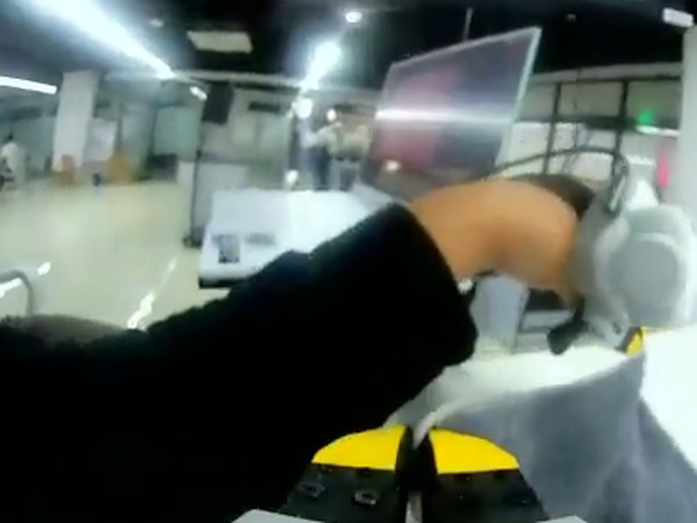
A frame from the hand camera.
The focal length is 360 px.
Does the spot at pixel column 532, row 217 or the spot at pixel column 632, row 330 sit farther from the camera? spot at pixel column 632, row 330
Give the depth of the spot at pixel column 533, row 137 relative to the camera. [m] Leave out the unit. 4.09
What's the distance to the spot at pixel column 622, row 82 from the camera position (m)? Leave out the unit. 2.66
quick q: the spot at pixel column 597, row 113 under 6 m from the cam? Return a boolean. True
From this vantage point, how far off is the spot at pixel column 199, row 180 (m)? Leave out the unit. 3.76
